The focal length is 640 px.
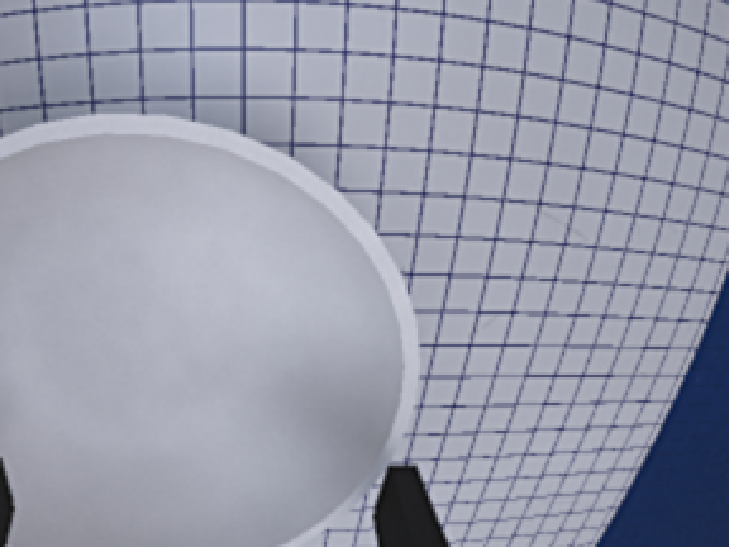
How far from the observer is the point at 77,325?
12.5 centimetres

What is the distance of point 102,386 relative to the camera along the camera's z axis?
133 millimetres

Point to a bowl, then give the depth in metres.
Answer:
(137,345), 0.131 metres

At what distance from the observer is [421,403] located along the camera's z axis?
16.2 centimetres

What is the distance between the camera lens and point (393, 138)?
128 millimetres

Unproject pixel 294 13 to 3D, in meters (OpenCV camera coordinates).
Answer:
(-0.010, -0.048, 0.112)

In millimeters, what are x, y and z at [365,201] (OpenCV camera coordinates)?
(1, -15, 133)

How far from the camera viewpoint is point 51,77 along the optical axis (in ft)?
0.346

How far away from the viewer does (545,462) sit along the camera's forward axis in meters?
0.184

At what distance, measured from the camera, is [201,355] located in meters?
0.136

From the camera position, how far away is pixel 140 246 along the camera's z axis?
0.121 m
